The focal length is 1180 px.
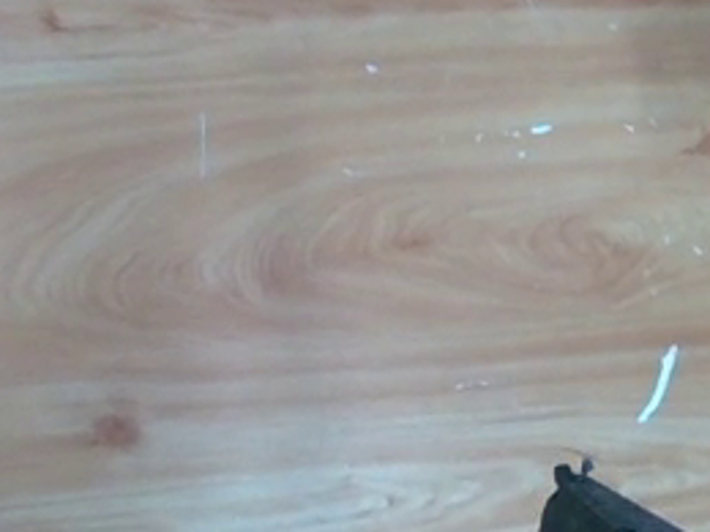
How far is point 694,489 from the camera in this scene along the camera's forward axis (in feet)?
1.514

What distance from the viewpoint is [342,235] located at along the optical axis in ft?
1.399

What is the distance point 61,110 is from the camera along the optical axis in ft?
1.302

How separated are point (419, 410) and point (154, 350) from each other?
0.323 feet

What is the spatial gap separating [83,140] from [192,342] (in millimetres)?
78

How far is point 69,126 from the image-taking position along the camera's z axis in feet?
1.302

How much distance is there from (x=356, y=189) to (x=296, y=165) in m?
0.024

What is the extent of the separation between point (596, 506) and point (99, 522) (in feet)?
0.909

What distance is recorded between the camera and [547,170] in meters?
0.461

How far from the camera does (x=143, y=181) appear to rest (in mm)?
403

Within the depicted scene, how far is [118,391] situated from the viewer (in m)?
0.387

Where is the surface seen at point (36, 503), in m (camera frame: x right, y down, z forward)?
(-0.104, 0.077, 0.371)

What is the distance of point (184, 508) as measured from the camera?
38.9 cm

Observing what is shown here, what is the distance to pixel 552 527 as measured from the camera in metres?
0.146

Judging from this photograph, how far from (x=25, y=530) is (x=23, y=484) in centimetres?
1.5

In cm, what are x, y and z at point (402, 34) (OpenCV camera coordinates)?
(1.6, -8.5, 44.9)

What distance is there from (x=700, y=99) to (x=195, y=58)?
0.205 meters

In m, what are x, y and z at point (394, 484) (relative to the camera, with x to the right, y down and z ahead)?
(0.013, 0.078, 0.418)
